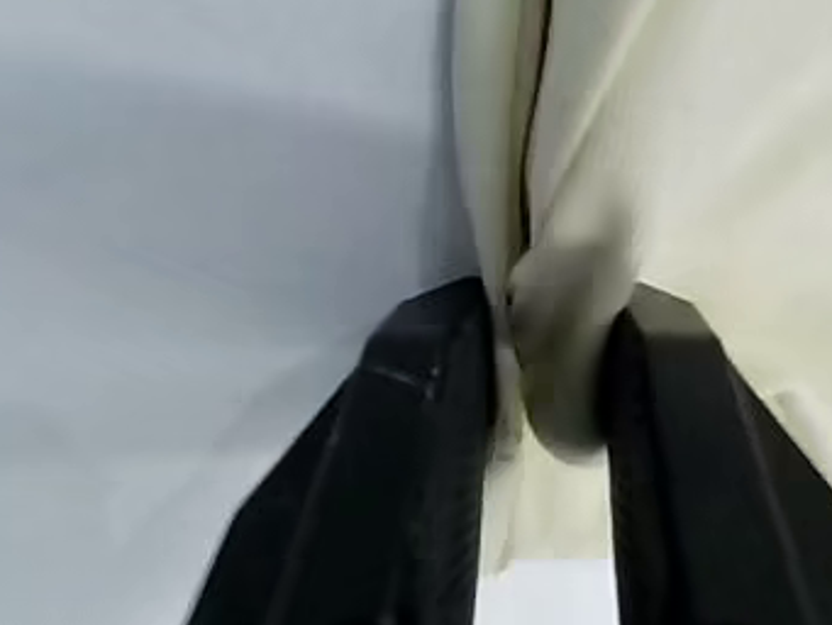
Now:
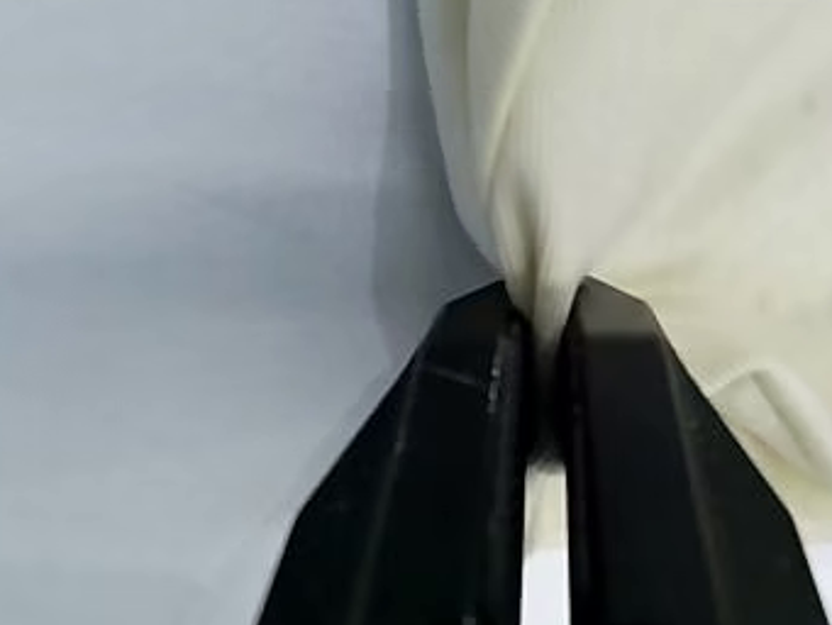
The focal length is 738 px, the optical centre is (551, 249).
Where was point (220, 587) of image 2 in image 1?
[191, 422]
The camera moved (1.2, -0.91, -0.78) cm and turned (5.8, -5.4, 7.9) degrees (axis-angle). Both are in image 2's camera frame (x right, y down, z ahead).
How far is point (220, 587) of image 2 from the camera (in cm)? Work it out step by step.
In image 1: (191, 422)
Lens distortion: small
Corrected for the turn = (191, 422) rotated by (-5.8, 5.4, -7.9) degrees = (295, 538)
Shift in x = 295 - 220 = 75 px
Pixels from centre = 295 - 551 = -256 px
Depth = (focal length · move right - pixels from centre · move ahead) / shift = (738 · 1.2 - (-256) · (-0.78)) / 75 = (885.6 - 199.68) / 75 = 685.92 / 75 = 9.1 cm
